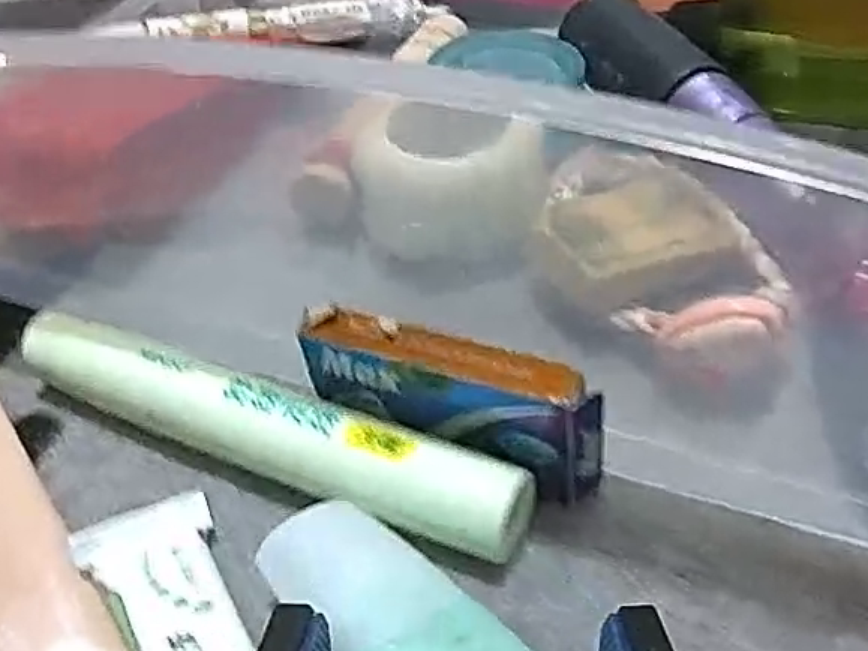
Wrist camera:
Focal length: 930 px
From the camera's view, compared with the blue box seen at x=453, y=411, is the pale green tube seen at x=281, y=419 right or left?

left

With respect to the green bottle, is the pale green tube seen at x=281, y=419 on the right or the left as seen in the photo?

left

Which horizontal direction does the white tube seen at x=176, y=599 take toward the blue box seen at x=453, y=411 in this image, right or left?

right

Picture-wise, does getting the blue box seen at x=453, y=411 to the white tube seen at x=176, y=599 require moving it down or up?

down

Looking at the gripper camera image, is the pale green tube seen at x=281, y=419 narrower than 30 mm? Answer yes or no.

yes

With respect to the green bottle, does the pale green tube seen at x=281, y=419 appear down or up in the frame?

down

